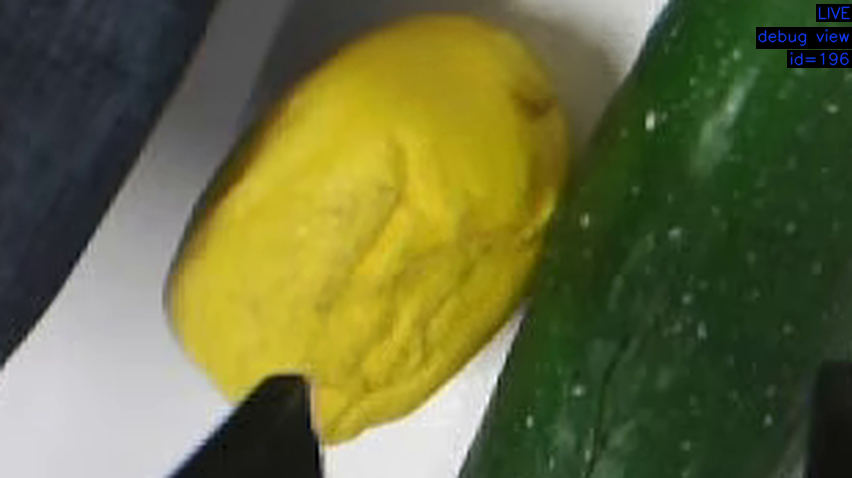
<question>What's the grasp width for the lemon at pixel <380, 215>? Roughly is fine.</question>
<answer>5 centimeters</answer>
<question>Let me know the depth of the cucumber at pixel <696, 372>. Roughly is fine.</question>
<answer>18 centimeters</answer>
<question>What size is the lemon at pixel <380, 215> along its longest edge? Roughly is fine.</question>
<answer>7 centimeters</answer>
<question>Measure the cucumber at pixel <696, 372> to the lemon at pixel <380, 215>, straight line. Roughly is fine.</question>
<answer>5 centimeters</answer>
